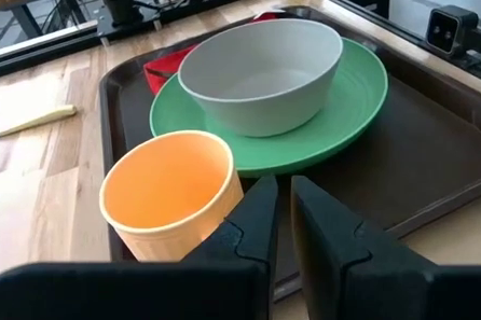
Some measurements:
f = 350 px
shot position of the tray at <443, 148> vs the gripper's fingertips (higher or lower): higher
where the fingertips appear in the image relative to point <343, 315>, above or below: above
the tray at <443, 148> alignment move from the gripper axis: right 15.9 cm, down 6.3 cm
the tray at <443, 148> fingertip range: 25.8 cm
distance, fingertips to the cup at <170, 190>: 17.5 cm
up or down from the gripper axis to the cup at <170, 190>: down
